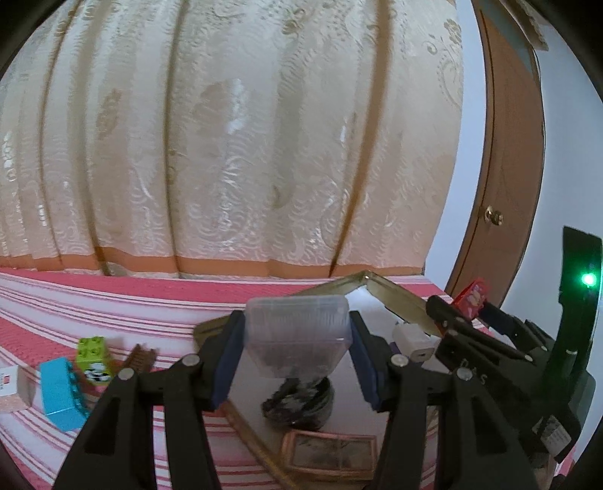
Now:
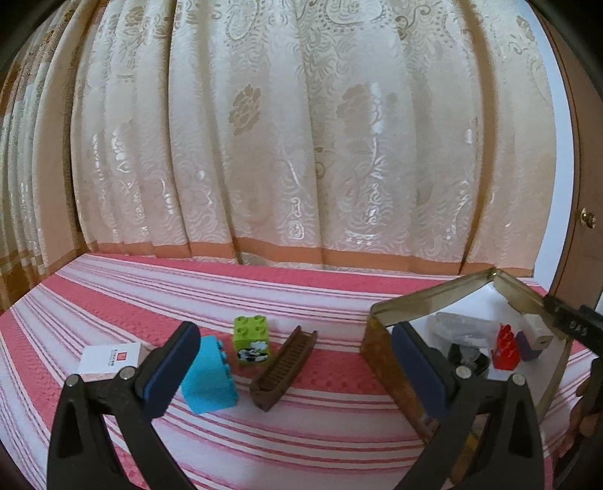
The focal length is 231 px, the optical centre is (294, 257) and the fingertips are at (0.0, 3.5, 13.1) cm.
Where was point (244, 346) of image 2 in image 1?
[87, 367]
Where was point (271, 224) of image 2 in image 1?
[126, 234]
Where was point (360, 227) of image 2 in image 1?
[210, 233]
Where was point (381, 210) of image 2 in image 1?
[230, 215]
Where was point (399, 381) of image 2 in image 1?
[227, 405]
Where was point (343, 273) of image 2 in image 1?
[197, 282]
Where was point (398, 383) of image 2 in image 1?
[227, 407]
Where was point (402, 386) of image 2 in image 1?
[231, 410]
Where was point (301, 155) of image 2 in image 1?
[150, 162]
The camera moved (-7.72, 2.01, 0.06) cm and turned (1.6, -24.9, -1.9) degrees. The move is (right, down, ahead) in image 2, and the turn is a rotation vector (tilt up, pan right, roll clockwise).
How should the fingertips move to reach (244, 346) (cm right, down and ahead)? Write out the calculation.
In image 1: (87, 367)
Lens distortion: too large to triangulate
Depth by eye: about 18.9 cm
Right of the camera: about -4.4 cm
Down from the camera: about 7.8 cm
From the fingertips = (right, down, depth) - fingertips = (-4.4, 7.8, 18.9) - (0.0, 3.5, 13.1) = (-4.4, 4.3, 5.8) cm
If I closed now, would that point be between the fingertips? no
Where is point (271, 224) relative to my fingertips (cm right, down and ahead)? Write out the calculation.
In image 1: (126, 234)
Lens distortion: too large to triangulate
Depth by eye: about 37.0 cm
Right of the camera = (x - centre x) * depth / focal length = (271 - 294) * 37.0 / 231 = -3.7 cm
Down from the camera = (y - centre y) * depth / focal length = (224 - 257) * 37.0 / 231 = -5.3 cm
From the fingertips = (right, down, depth) - fingertips = (-3.7, -5.3, 37.0) - (0.0, 3.5, 13.1) = (-3.7, -8.8, 23.9) cm
If I closed now, would that point be between the fingertips? no
